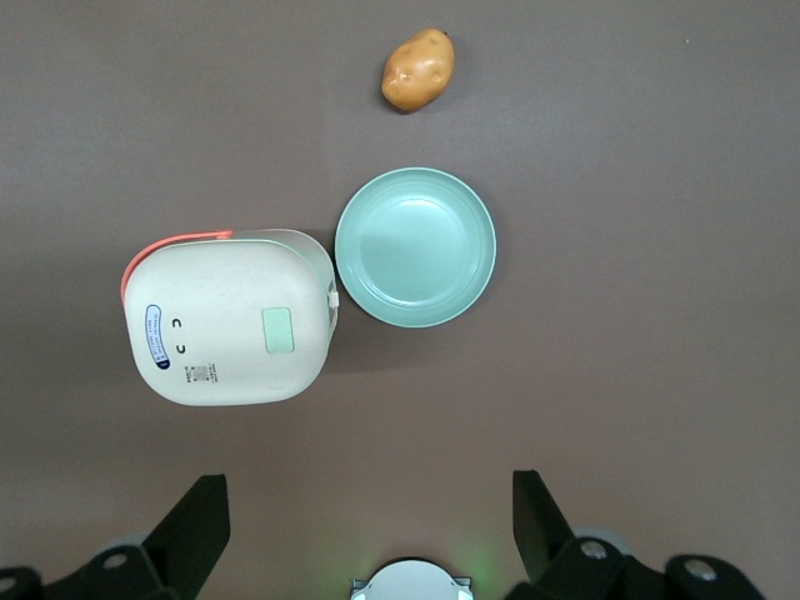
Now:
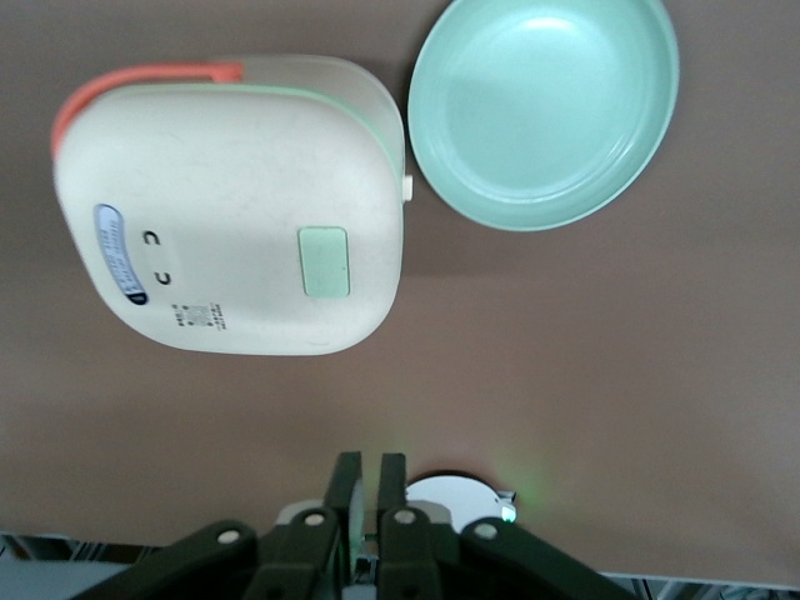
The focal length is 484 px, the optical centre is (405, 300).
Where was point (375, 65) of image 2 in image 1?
[314, 232]
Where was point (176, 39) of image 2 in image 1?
[193, 227]
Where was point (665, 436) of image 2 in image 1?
[582, 499]
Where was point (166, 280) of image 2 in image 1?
[183, 350]
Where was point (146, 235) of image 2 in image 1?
[174, 321]
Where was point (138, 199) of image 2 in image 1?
[172, 300]
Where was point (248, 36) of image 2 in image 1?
[236, 222]
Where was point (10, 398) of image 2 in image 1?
[18, 522]
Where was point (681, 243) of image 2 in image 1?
[537, 328]
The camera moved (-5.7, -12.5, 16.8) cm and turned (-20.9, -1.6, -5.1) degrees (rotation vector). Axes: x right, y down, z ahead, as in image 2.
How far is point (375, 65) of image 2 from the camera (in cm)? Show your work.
Match in image 1: (314, 232)
Lens distortion: small
Corrected for the turn = (314, 232) rotated by (20.9, 1.6, 5.1) degrees = (333, 25)
Disparity in x = 333 - 375 = -42 px
Pixels from centre = 333 - 405 = -72 px
Depth = (focal length × move right - pixels from centre × move ahead) / disparity = (484 × (-5.7) - (-72) × 16.8) / (-42) = (-2758.8 - (-1209.6)) / (-42) = -1549.2 / (-42) = 36.9 cm
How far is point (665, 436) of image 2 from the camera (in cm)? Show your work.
Match in image 1: (582, 499)
Lens distortion: small
Corrected for the turn = (582, 499) rotated by (20.9, 1.6, 5.1) degrees = (573, 327)
Disparity in y = 327 - 436 = -109 px
Pixels from centre = 327 - 300 = 27 px
Depth = (focal length × move down - pixels from centre × move ahead) / disparity = (484 × (-12.5) - 27 × 16.8) / (-109) = (-6050 - 453.6) / (-109) = -6503.6 / (-109) = 59.7 cm
